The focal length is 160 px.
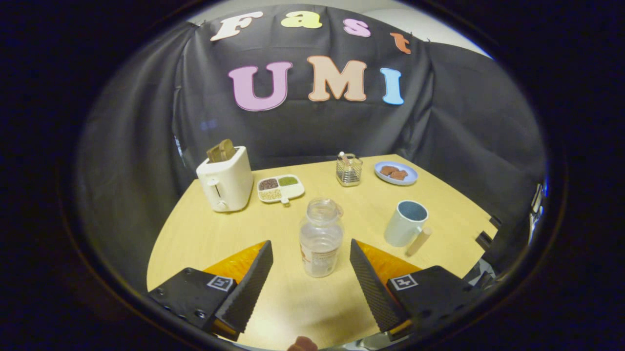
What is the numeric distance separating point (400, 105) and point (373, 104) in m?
0.228

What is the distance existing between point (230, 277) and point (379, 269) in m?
0.100

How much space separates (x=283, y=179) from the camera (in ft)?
1.937

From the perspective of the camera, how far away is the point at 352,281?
0.825ft

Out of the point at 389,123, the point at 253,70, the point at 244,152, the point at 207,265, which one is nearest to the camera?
the point at 207,265

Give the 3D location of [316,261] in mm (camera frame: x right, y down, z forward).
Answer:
(0, 139, 215)

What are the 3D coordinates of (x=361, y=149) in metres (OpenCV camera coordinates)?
(0.270, -0.220, 0.920)

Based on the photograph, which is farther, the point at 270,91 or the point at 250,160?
the point at 250,160

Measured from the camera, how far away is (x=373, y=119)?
2.769ft

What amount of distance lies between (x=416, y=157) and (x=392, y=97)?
0.561 meters

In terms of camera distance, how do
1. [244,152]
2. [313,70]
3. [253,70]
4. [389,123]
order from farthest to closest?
[389,123], [313,70], [253,70], [244,152]

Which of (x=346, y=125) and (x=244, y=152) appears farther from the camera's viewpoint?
(x=346, y=125)

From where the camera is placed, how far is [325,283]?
9.82 inches

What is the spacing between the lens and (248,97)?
0.621 meters

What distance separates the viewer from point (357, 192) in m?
0.537

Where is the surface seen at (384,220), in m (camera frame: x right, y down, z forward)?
(0.192, 0.126, 0.413)

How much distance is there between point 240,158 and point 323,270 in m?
0.398

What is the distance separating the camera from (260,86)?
606 mm

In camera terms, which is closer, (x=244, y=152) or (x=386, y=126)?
(x=244, y=152)

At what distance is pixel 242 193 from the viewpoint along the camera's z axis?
0.436 meters

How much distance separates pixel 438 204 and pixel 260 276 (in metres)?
0.601

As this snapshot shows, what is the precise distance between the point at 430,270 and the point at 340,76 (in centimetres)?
91.9

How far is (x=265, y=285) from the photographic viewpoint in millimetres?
238
